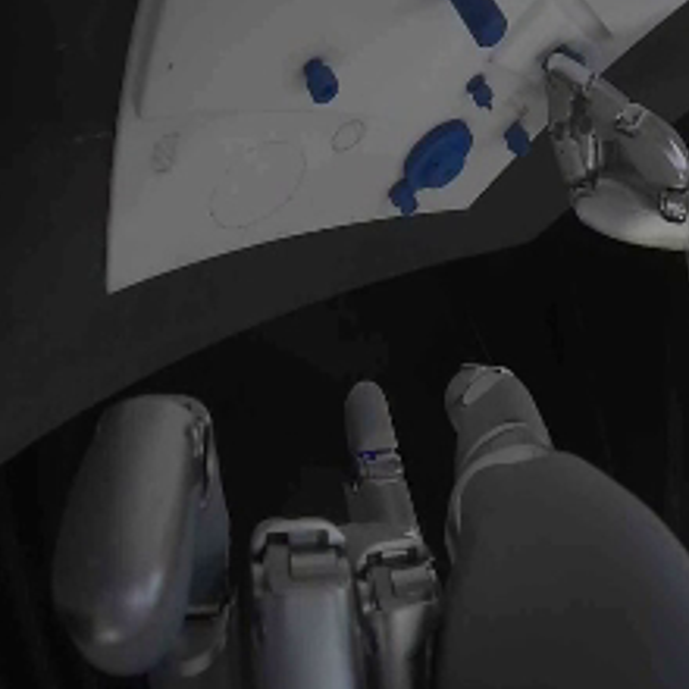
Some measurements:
The depth at point column 321, row 101 is 19.1 cm.
In camera coordinates, point column 239, row 220 has a depth of 28.1 cm.
The camera sees point column 358, row 148 at a depth of 28.9 cm.
Point column 308, row 192 lies at roughly 30.0 cm from the camera.
